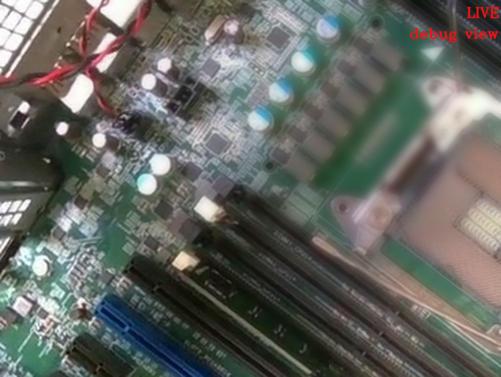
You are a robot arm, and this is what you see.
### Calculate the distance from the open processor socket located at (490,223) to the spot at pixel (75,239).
16.4 centimetres

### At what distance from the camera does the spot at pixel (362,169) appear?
20.4 centimetres

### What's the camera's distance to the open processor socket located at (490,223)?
19.6 centimetres

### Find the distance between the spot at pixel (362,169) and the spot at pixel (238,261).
5.9 centimetres

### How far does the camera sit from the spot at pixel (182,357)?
20.8 centimetres

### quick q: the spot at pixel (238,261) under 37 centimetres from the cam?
yes

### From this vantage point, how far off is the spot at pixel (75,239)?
22.3 centimetres

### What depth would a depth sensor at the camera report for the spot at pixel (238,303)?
19.3 centimetres

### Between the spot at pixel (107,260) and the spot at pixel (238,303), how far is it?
6.1 centimetres

